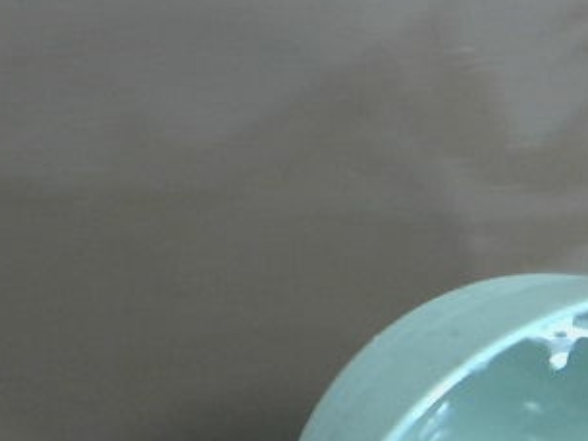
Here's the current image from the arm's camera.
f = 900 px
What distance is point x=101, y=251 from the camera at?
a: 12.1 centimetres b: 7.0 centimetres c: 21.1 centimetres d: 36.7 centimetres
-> c
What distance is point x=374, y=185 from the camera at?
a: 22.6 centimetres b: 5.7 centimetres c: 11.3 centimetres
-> a
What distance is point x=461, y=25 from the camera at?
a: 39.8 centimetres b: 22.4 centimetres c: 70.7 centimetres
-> b
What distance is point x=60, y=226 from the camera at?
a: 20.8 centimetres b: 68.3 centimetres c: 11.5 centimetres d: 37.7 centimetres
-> a
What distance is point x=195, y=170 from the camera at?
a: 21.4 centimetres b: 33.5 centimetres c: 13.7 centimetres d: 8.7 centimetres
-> a
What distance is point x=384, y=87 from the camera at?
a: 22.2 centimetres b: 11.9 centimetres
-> a
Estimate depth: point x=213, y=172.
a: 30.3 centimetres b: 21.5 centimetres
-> b
